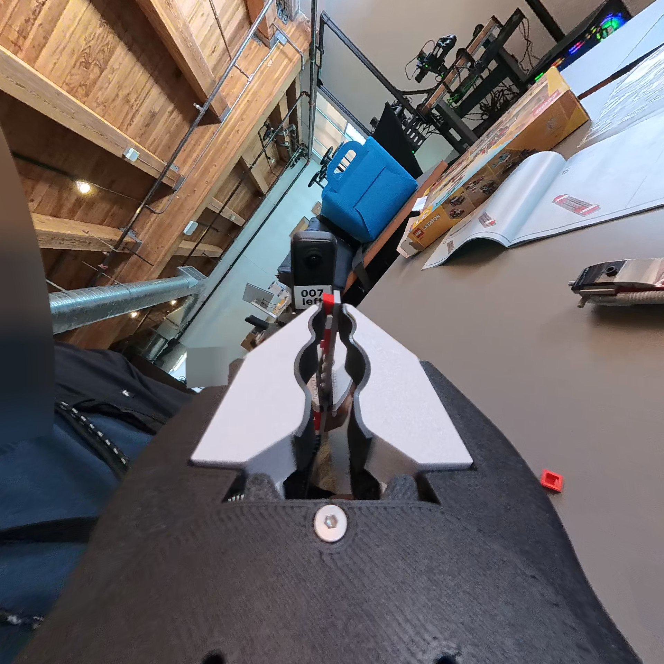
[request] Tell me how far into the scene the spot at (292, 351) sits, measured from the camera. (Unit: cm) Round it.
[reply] ~10 cm
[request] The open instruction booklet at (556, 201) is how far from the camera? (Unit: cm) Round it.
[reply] ~29 cm
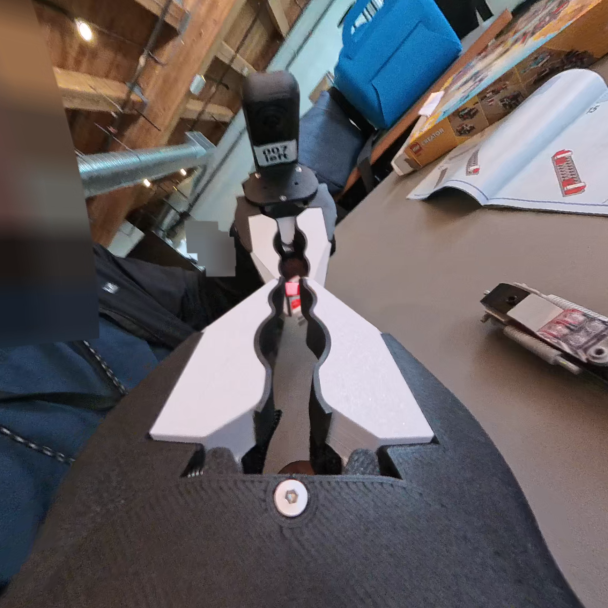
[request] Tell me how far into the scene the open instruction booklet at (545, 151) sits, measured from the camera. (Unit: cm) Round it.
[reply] ~26 cm
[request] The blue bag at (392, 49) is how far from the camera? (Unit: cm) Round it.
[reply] ~87 cm
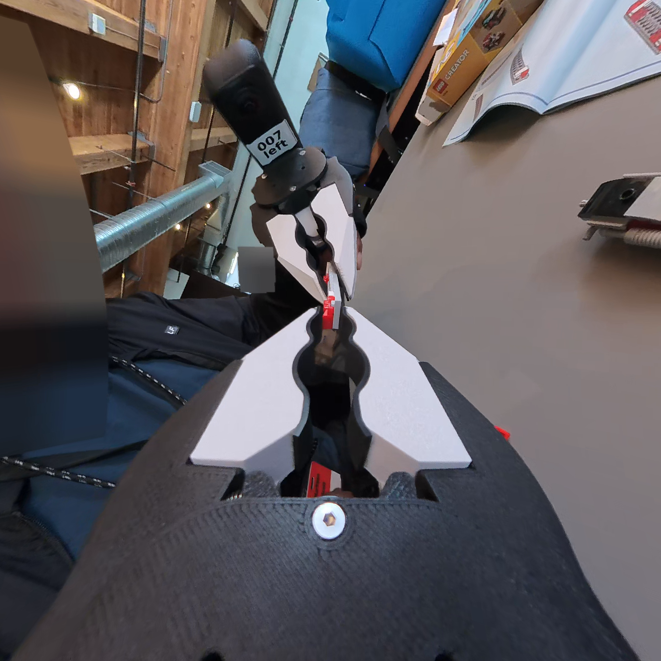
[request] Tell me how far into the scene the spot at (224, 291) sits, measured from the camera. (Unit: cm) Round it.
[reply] ~223 cm
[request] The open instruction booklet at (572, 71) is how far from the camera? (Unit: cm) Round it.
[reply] ~21 cm
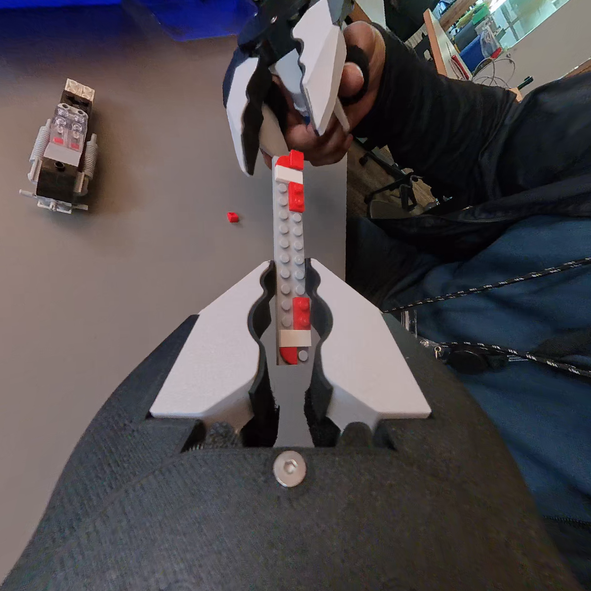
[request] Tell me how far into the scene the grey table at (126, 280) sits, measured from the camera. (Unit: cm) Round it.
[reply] ~18 cm
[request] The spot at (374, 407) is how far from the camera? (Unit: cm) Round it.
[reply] ~7 cm
